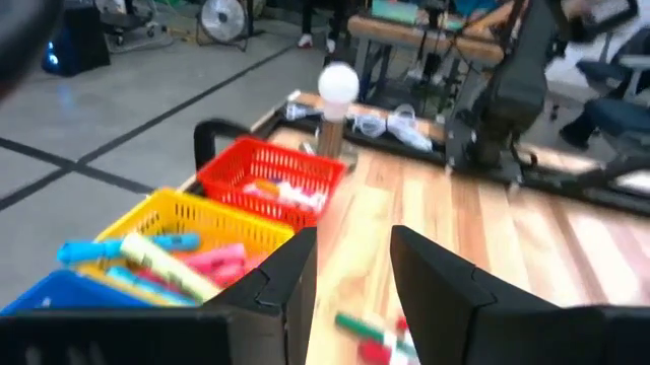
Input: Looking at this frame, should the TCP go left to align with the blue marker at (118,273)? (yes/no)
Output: Yes
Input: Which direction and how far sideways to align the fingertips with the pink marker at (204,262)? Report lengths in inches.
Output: Left: 4.9 in
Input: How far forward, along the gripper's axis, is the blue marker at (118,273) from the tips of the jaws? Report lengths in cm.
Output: Roughly 12.8 cm
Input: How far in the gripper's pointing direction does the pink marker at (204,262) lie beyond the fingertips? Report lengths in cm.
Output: Roughly 16.3 cm
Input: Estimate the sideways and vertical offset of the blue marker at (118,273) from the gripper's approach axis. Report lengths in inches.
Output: Left: 7.1 in / down: 4.0 in
